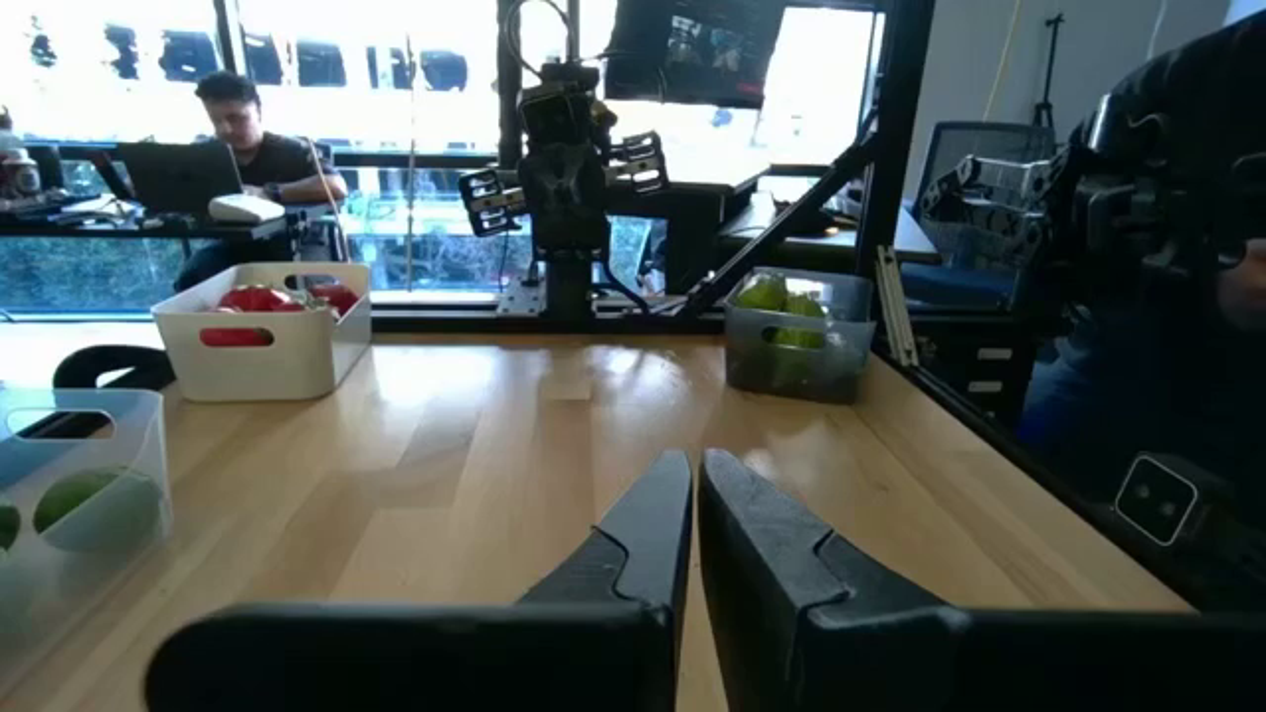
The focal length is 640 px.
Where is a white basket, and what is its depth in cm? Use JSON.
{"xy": [291, 368], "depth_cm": 55.6}
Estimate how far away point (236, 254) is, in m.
2.149
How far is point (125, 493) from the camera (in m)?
0.336
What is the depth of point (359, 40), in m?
3.164
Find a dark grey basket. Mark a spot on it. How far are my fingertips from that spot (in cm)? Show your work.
Where the fingertips would meet: at (698, 473), depth ≈ 11.0 cm
Dark grey basket: at (812, 374), depth ≈ 59.8 cm
Forward = object depth − fingertip depth = 59.8 − 11.0 = 48.8 cm
Right of the fingertips ≈ 15.2 cm
Down from the fingertips ≈ -0.7 cm
Total distance = √(forward² + right² + down²) = √(48.8² + 15.2² + (-0.7)²) = 51.1 cm
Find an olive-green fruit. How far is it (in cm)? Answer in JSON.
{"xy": [762, 295], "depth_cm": 65.7}
